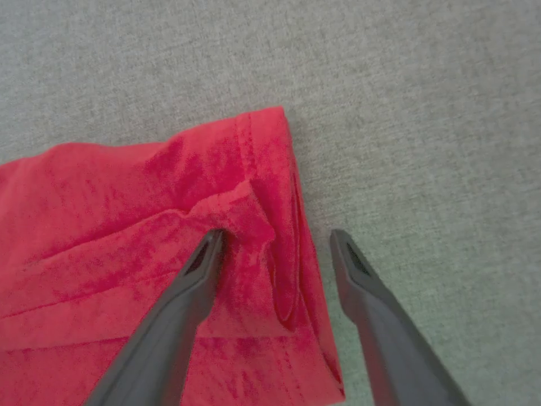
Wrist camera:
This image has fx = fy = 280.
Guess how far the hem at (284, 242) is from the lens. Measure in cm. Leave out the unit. 9.7
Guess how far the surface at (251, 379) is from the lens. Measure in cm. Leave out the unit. 10.2
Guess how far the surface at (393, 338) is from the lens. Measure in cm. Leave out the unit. 6.3
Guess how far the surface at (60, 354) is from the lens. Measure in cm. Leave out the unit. 11.7
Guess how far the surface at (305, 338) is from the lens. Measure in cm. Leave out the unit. 9.8
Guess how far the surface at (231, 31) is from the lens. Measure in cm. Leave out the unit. 11.6
